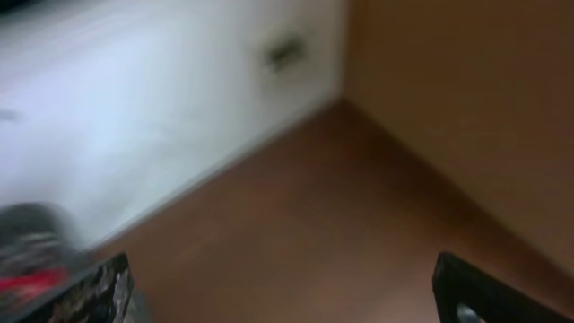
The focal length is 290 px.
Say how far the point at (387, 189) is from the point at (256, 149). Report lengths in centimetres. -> approximately 30.4 centimetres
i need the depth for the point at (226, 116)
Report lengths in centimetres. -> approximately 59.6 centimetres
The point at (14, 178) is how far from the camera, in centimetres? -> approximately 40.5 centimetres
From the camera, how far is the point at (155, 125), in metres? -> approximately 0.497 metres
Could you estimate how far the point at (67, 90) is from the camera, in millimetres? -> approximately 374 millimetres
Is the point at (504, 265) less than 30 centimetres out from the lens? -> no
